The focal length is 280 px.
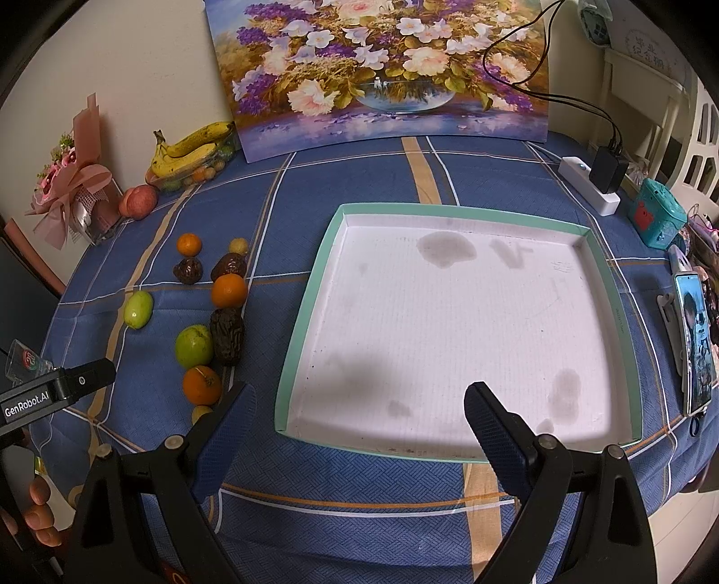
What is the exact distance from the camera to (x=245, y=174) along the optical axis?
417mm

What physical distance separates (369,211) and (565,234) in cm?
22.2

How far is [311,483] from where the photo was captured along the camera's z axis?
167 mm

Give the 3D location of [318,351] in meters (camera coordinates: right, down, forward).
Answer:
(-0.032, 0.035, 0.223)

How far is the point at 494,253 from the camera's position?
25.0cm

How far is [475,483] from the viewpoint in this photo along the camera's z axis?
5.93 inches

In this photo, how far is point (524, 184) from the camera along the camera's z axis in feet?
0.994

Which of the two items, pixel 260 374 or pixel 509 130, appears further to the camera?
pixel 509 130

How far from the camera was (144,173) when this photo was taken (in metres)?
0.481

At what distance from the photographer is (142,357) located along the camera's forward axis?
24.8 cm

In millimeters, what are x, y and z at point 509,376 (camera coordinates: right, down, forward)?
(118, 53, 187)

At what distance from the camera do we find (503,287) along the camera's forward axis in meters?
0.229

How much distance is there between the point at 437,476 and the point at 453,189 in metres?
0.307

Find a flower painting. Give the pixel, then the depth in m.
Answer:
[382, 71], 0.321 m

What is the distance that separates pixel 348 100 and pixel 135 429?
21.61 inches

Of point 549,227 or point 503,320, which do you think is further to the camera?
point 549,227

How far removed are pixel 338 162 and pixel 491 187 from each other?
0.227 meters

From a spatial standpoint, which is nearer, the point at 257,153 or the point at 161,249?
the point at 161,249

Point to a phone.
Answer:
[694, 346]
